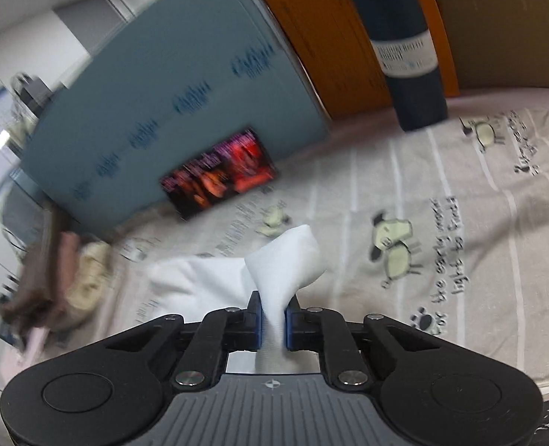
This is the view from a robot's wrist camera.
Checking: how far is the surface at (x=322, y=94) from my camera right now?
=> The camera is 36.2 cm from the surface at (x=322, y=94).
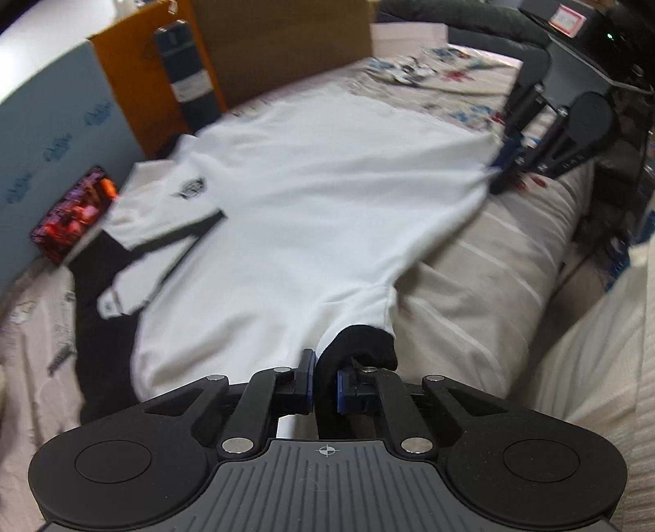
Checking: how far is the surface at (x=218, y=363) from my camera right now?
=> The camera is 18.4 cm from the surface at (x=218, y=363).
